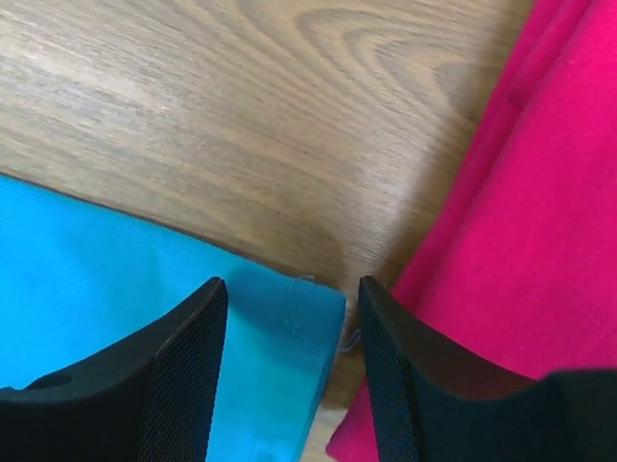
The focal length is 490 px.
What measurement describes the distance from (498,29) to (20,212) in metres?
0.166

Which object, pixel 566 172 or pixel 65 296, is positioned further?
pixel 65 296

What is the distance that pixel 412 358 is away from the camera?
0.281 ft

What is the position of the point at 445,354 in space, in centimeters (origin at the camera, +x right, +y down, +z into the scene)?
(2.4, 2.2, 8.7)

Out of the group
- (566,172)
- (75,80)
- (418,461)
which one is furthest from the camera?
(75,80)

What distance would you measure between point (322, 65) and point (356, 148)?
2.9cm

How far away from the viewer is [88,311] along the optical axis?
0.549 feet

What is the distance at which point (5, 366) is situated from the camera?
0.171 metres

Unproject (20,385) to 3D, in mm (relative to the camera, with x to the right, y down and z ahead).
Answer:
(-102, 55, 173)

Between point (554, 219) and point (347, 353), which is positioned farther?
point (347, 353)

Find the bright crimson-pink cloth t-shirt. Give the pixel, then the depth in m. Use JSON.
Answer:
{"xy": [581, 160], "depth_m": 0.130}

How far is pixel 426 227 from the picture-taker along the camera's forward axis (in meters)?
0.168

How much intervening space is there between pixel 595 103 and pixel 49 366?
0.189 meters

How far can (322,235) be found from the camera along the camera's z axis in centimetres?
16.7

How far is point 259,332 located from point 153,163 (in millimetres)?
66

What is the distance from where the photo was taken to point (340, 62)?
155mm

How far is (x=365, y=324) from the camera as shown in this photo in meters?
0.137

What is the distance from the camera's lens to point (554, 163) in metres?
0.130
